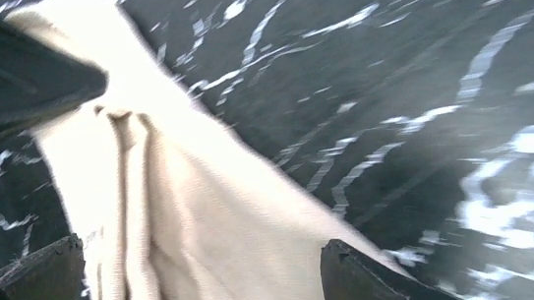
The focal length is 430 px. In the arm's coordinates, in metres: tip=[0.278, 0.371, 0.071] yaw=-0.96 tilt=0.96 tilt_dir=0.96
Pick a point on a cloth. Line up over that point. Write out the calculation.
Cloth: at (204, 232)
Where the gripper would land: (246, 237)
Offset right in the image ≈ -0.022 m
Offset up in the image ≈ 0.001 m
Image right, in the arm's axes = (cos(yaw), sin(yaw)) = (cos(-0.96), sin(-0.96)) = (0.574, -0.819)
Image up, in the arm's axes = (-sin(yaw), cos(yaw)) = (0.819, 0.574)
Move = offset right * image right + offset up * image up = -0.022 * (0.574, -0.819) + 0.001 * (0.819, 0.574) = (-0.012, 0.019) m
Target = tip + move = (0.278, 0.371) + (-0.012, 0.019) = (0.266, 0.390) m
Distance to move = sqrt((-0.012)^2 + 0.019^2) = 0.022 m
Lined up before the move (within 0.02 m)? 0.022 >= 0.02, so no
